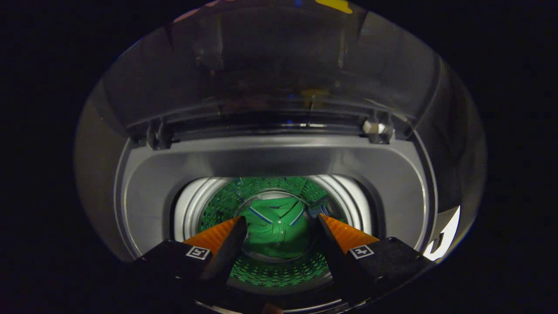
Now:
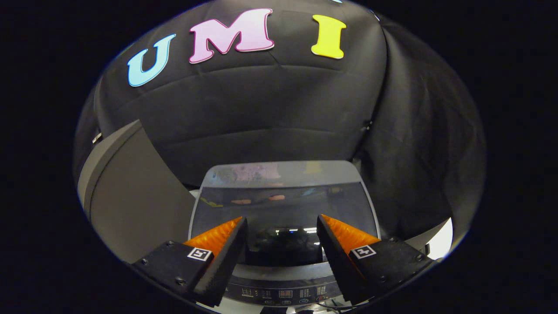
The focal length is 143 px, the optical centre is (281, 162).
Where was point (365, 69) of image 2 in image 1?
out of view
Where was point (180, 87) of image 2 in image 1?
out of view
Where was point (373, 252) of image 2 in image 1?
on the gripper
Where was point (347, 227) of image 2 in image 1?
on the gripper
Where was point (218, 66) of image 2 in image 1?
out of view
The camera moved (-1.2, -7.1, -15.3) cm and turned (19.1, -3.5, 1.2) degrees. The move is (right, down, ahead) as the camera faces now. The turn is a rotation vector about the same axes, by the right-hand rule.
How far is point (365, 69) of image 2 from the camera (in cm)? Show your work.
In image 1: out of view, so can't triangulate
Estimated depth ≈ 44.5 cm
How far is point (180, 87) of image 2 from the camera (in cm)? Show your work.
In image 1: out of view, so can't triangulate
Estimated depth ≈ 41.7 cm
